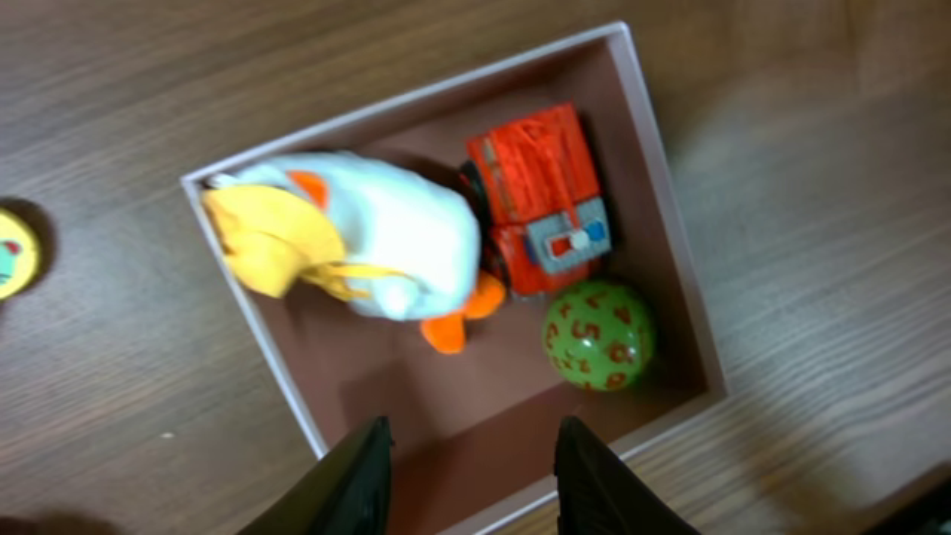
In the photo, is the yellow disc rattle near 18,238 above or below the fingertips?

Above.

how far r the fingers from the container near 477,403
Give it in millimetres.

216 millimetres.

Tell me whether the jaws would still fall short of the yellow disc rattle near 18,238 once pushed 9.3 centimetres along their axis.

Yep.

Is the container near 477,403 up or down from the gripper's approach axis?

Down.

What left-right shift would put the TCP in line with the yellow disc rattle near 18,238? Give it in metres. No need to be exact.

Left: 0.22 metres.

